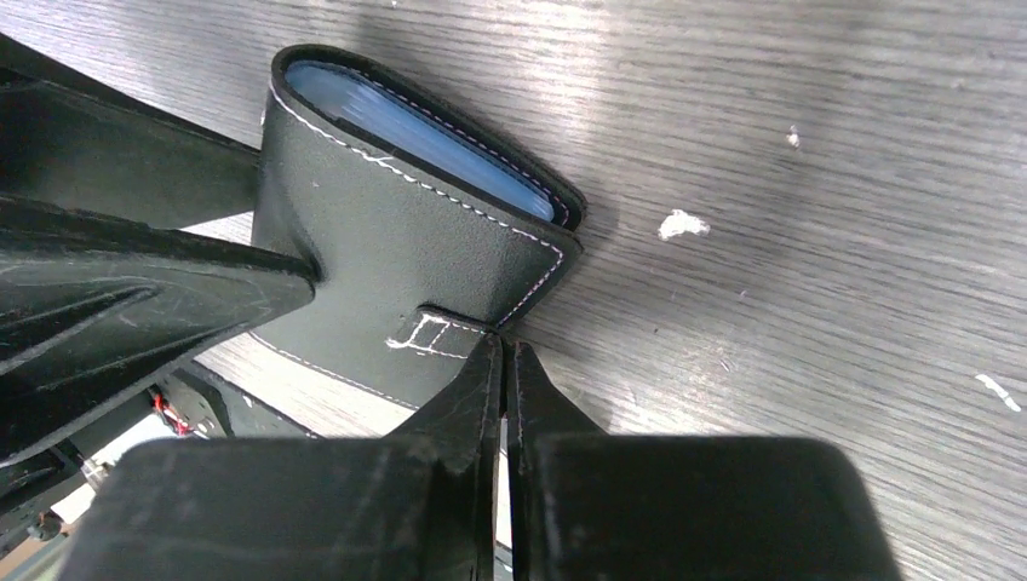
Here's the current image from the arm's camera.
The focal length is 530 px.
Prompt: How wide do my fingers need to spread to hold the card holder at (429, 217) in cm? Roughly is fine.
Response: 8

